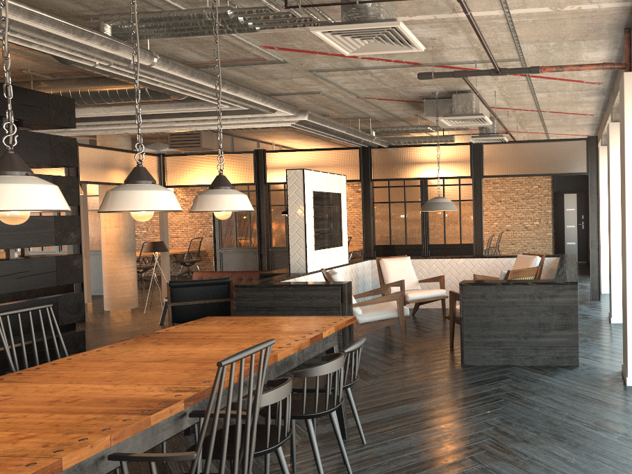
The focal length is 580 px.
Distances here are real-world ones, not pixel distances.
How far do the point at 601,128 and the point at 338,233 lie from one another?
206 inches

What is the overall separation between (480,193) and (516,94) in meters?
2.49

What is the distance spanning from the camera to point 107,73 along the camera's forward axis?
5624mm

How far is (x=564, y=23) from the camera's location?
4.47m

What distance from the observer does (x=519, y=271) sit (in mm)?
5833

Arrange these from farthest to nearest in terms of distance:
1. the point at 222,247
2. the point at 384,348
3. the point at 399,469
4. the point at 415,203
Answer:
the point at 222,247
the point at 415,203
the point at 384,348
the point at 399,469

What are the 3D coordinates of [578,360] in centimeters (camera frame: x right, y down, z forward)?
(244, 120, 511)

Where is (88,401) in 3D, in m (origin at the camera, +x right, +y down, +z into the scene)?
(-0.86, 0.66, 2.73)

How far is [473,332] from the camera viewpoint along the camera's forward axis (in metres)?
5.53

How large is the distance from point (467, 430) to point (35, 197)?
2838 mm

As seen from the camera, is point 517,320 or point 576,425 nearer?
point 576,425

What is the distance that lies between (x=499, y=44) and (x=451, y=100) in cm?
251

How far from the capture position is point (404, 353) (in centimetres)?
633

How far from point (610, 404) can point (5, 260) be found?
5.31m

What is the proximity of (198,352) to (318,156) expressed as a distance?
754cm

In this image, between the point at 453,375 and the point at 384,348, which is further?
the point at 384,348

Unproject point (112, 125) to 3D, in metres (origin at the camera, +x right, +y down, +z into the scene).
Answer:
(-2.44, -1.41, 8.44)

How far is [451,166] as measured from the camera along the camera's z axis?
9.73m

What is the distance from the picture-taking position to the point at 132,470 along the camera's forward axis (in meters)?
4.03

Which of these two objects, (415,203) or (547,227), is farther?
(547,227)

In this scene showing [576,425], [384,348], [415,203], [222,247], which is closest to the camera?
[576,425]

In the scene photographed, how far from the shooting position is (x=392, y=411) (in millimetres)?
4491

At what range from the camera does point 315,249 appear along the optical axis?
7.74m
